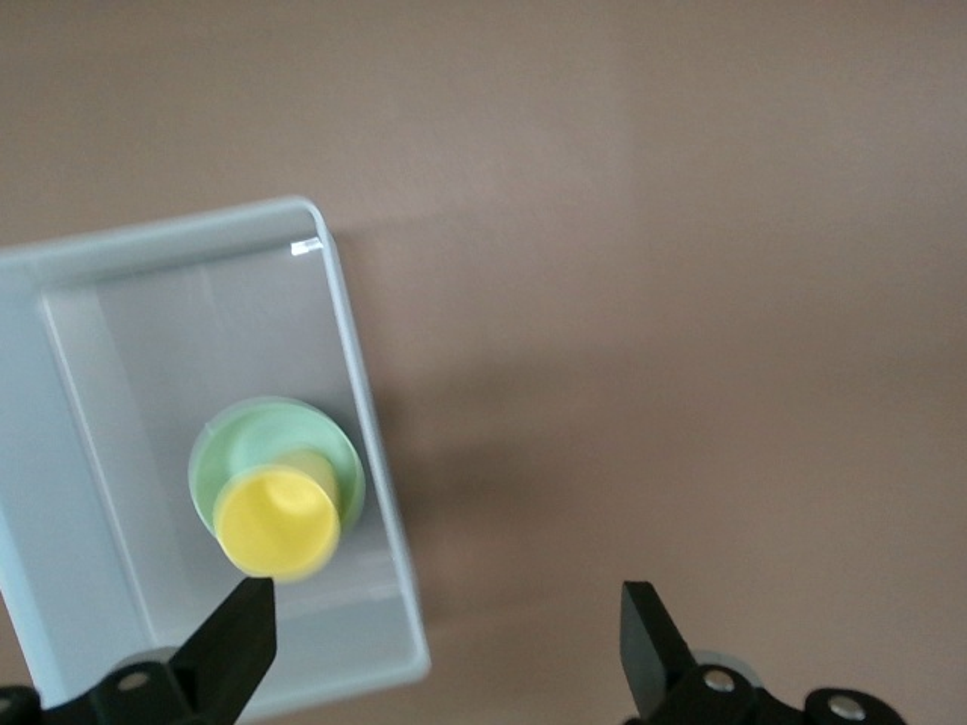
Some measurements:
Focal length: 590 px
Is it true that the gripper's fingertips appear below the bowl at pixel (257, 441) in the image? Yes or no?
Yes
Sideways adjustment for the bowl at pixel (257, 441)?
6.7 inches to the left
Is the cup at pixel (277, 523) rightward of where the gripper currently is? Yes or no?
No
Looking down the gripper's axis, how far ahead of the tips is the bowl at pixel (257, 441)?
11.4 inches
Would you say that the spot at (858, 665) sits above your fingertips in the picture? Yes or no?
No
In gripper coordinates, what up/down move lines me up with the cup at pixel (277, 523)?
2.6 inches down
